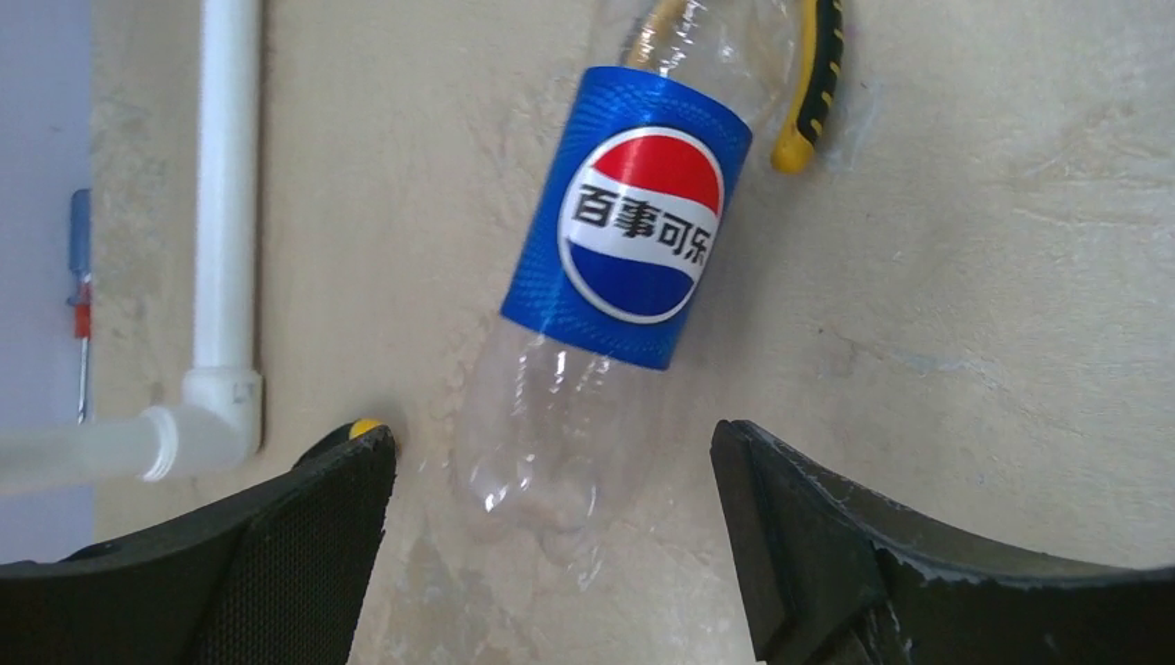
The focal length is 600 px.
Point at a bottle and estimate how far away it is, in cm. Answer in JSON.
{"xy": [564, 394], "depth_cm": 17.4}
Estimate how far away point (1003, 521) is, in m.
0.167
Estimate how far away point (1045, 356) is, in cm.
16.6
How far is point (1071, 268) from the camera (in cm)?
16.4
